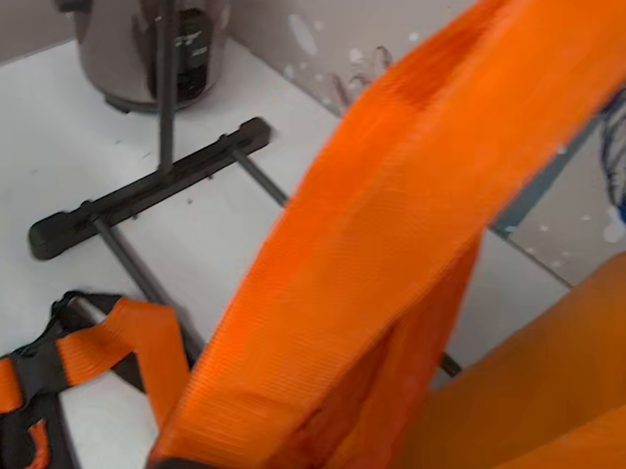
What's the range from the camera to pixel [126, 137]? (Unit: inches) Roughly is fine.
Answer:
Maybe 22 inches.
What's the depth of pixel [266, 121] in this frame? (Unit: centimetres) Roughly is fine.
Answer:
That's 65 centimetres.
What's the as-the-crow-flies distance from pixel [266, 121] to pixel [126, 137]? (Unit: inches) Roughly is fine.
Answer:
Around 7 inches, point to point.
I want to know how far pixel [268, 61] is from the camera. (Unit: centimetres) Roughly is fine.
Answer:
Around 77 centimetres.
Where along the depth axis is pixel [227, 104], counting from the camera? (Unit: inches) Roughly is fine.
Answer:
Somewhere near 26 inches.
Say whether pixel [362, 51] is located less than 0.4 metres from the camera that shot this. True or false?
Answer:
False
